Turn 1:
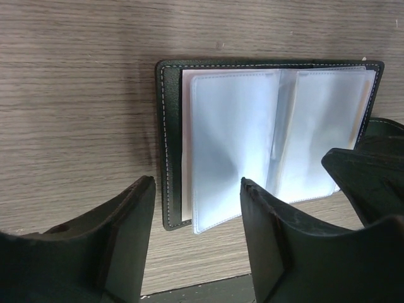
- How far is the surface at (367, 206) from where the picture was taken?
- 0.139 m
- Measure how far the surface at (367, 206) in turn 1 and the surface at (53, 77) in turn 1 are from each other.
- 0.182 m
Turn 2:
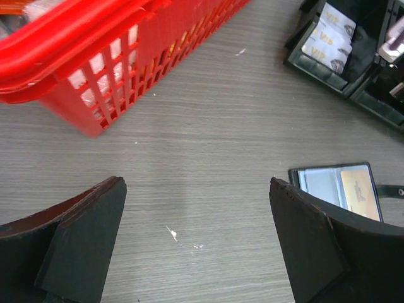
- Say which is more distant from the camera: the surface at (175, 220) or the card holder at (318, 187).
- the card holder at (318, 187)
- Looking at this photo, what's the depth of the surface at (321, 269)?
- 0.086 m
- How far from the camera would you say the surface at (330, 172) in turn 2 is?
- 0.381 m
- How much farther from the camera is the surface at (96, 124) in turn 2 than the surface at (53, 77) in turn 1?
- 0.128 m
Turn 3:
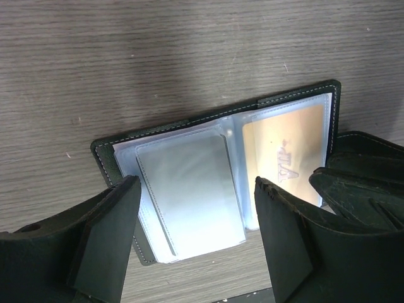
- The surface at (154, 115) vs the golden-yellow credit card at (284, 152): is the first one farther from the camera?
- no
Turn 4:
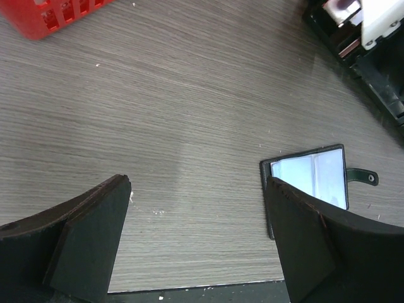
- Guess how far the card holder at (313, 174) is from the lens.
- 0.343 m
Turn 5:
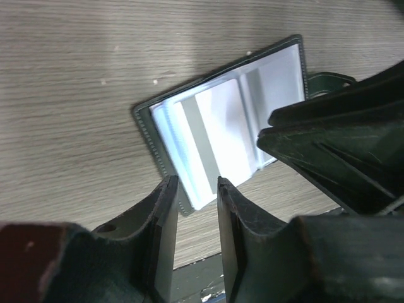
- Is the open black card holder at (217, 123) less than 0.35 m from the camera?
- yes
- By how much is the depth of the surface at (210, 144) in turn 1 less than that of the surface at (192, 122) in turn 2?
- 0.208 m
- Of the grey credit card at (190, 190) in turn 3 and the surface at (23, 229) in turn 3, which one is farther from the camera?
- the grey credit card at (190, 190) in turn 3
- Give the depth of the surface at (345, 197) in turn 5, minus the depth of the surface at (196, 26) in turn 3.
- 0.020 m
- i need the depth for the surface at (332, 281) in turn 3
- 0.065 m
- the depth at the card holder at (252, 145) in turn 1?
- 0.154 m
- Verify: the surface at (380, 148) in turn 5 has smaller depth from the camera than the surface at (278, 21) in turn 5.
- yes
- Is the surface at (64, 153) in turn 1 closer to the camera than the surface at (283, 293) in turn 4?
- yes
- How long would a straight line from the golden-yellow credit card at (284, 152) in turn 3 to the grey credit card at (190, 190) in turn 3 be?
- 0.067 m
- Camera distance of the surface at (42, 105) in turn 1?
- 0.128 m
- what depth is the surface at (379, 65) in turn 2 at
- 0.357 m
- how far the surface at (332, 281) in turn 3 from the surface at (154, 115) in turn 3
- 0.113 m
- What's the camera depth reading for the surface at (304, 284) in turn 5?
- 0.034 m
